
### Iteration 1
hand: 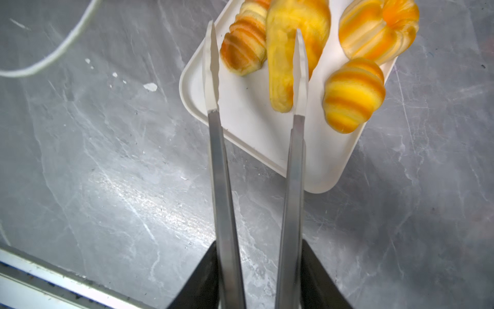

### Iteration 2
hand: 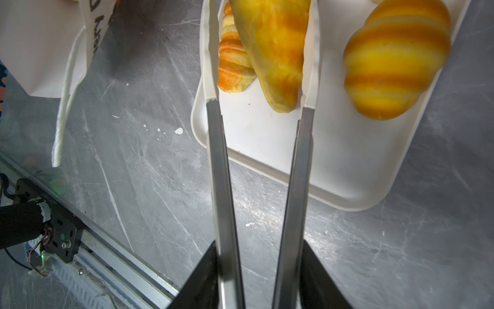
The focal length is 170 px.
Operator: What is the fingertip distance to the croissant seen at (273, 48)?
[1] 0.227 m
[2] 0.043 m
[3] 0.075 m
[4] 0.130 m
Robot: 4
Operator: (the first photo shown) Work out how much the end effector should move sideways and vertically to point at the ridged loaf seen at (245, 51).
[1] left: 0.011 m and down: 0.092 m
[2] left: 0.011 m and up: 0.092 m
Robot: 2
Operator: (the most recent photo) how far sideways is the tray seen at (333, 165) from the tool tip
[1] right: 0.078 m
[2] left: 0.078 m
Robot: 1
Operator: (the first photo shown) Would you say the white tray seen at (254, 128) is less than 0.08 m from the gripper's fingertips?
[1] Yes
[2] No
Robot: 2
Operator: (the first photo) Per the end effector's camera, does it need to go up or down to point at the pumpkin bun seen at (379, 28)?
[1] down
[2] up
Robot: 2
